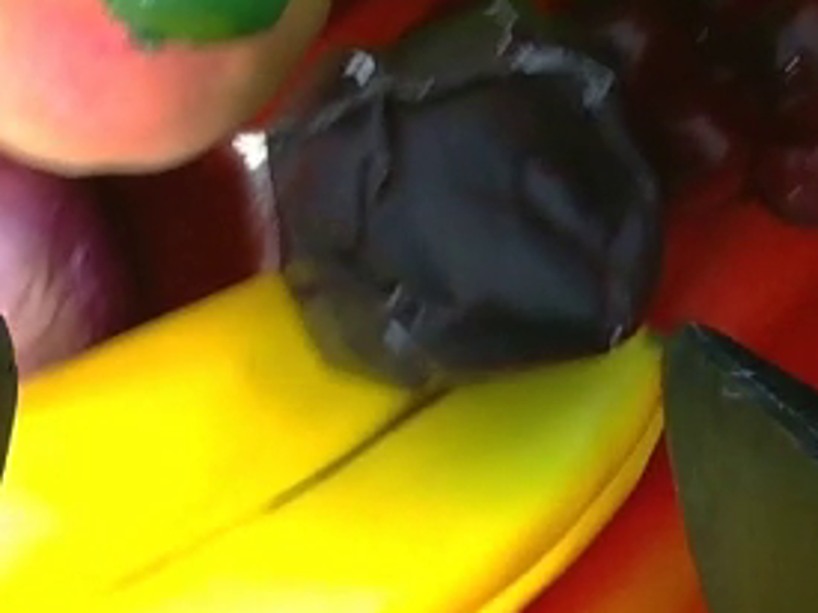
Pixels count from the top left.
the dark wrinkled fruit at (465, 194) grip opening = 5 cm
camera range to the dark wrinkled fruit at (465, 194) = 15 cm
